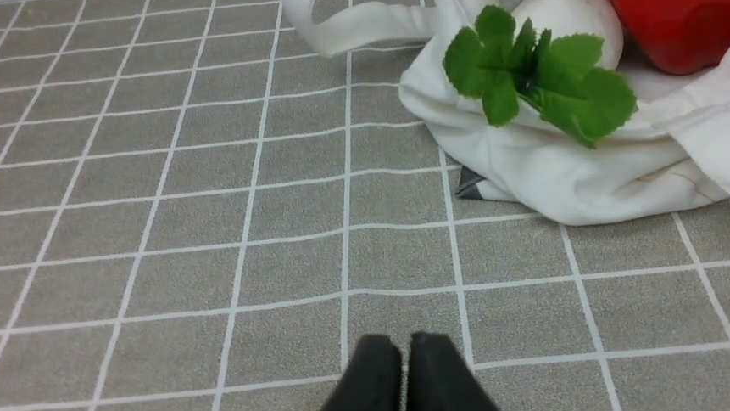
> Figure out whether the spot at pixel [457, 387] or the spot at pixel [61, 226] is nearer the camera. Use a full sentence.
Checking the spot at pixel [61, 226] against the spot at pixel [457, 387], the one with less depth is the spot at pixel [457, 387].
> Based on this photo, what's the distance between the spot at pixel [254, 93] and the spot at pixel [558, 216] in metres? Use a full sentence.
As the crow flies, the spot at pixel [254, 93] to the spot at pixel [558, 216] is 0.196 m.
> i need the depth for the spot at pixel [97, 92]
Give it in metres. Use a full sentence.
The spot at pixel [97, 92] appears at a camera distance of 0.446 m.
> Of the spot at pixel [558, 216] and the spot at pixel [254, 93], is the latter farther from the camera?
yep
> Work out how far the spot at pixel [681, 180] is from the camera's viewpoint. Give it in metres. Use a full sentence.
From the lens, the spot at pixel [681, 180] is about 0.304 m away.
